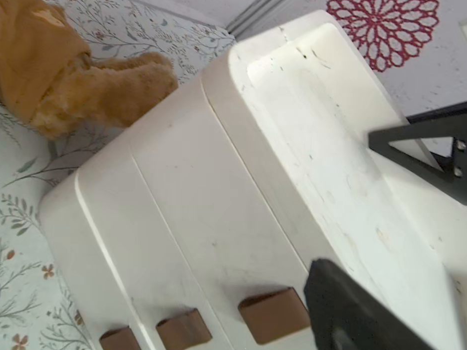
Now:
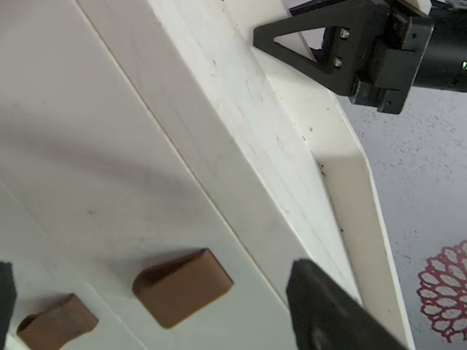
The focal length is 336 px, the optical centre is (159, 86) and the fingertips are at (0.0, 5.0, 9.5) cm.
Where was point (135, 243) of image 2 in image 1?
[242, 274]
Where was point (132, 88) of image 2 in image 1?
[245, 167]
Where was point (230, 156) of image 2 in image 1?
[305, 218]
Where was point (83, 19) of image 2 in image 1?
[218, 124]
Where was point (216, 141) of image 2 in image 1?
[295, 206]
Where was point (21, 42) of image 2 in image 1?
[183, 127]
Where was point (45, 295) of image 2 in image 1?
[176, 305]
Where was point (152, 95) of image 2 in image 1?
[256, 172]
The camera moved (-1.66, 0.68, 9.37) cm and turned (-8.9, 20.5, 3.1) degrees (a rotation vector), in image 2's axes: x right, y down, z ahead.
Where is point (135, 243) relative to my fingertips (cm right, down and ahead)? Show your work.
Same point in image 1: (242, 274)
Lens distortion: small, but non-square pixels can throw off triangulation
Depth by eye ≈ 13.5 cm
Right of the camera ≈ -0.9 cm
Down from the camera ≈ 5.9 cm
Offset = (right, down, depth) - fingertips = (-0.9, 5.9, 13.5) - (0.0, 5.0, 9.5) = (-0.9, 0.9, 4.0) cm
Between the fingers? no
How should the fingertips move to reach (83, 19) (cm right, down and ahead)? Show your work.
Same point in image 1: (218, 124)
Lens distortion: small, but non-square pixels can throw off triangulation
Depth by eye ≈ 10.2 cm
Right of the camera = (x - centre x) · depth / focal length = (83 - 159) · 10.2 / 336 = -2.3 cm
Down from the camera = (y - centre y) · depth / focal length = (19 - 86) · 10.2 / 336 = -2.0 cm
Offset = (right, down, depth) - fingertips = (-2.3, -2.0, 10.2) - (0.0, 5.0, 9.5) = (-2.3, -7.0, 0.7) cm
Between the fingers? no
